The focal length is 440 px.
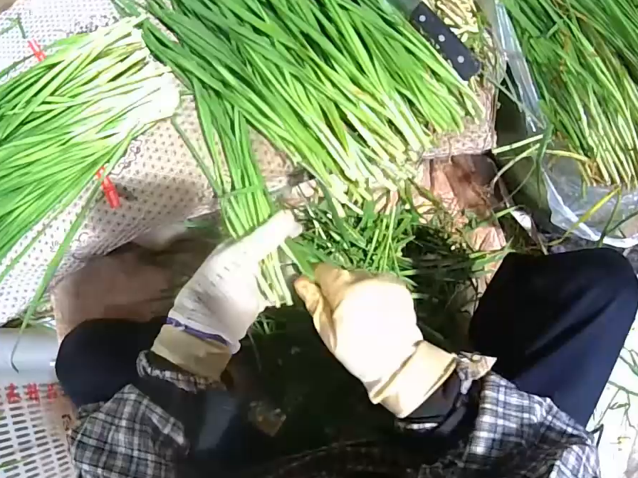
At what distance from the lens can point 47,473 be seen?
19.66 inches

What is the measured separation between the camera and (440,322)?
2.112ft

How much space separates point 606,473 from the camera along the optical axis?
2.412 feet

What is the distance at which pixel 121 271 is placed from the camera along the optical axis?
74.7 centimetres

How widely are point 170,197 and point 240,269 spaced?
0.12 meters

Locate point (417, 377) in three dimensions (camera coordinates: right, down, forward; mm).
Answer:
(81, 107, 330)

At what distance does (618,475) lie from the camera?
72.6 cm

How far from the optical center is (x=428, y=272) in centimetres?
68.6

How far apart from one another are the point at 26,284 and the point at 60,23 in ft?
1.23

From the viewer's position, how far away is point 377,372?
1.109 ft

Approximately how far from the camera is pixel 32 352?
0.62m

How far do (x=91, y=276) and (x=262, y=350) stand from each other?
0.35 meters

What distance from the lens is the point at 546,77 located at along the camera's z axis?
0.51m

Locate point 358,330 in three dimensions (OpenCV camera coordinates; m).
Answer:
(0.032, 0.071, 0.341)

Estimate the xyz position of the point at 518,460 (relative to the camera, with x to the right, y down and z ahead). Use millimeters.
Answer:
(159, 159, 276)
